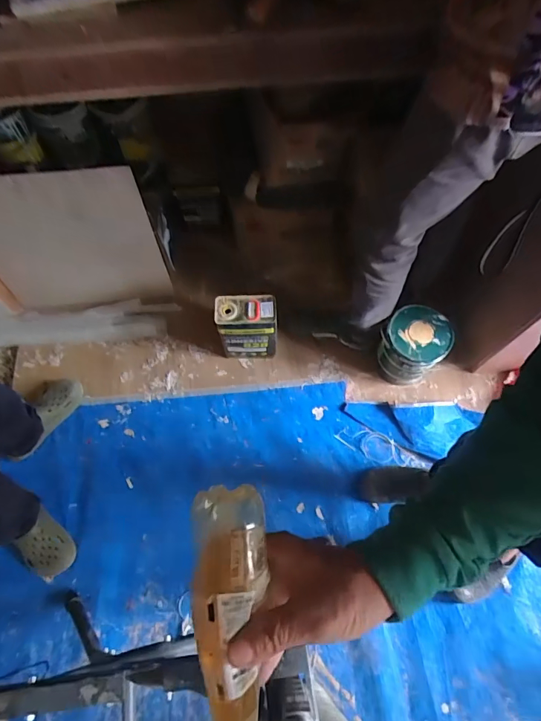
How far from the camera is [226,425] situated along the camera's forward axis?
1.31m

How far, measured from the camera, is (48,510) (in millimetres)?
1216

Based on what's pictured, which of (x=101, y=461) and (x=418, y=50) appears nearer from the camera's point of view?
(x=418, y=50)

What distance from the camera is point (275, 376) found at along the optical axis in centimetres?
140.4

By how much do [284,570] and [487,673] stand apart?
1.18 meters

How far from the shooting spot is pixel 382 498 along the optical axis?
1.21 m

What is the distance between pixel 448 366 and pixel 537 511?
117.0 cm

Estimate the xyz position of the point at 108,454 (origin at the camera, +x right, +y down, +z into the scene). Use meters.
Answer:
(-0.497, 0.288, 1.277)

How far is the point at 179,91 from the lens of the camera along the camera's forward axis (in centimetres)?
87.3

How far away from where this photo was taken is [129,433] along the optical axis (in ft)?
4.29

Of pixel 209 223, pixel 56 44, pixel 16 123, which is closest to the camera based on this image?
pixel 56 44

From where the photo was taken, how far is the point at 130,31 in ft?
2.45

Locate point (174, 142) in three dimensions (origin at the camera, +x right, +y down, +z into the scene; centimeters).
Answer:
(-32.0, -72.5, 138.7)

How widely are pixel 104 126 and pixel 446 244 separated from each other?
3.603 feet

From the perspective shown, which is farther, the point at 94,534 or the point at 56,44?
the point at 94,534

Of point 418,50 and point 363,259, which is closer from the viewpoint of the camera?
point 418,50

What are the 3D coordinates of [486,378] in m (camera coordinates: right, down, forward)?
(0.713, 0.060, 1.377)

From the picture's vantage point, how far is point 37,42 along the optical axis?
0.77 m

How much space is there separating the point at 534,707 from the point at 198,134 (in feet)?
6.11

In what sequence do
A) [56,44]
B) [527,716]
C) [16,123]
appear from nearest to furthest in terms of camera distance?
1. [56,44]
2. [527,716]
3. [16,123]

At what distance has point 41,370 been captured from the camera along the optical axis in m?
1.38

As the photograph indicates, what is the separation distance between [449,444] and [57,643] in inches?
47.94

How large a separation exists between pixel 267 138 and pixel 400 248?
449 millimetres
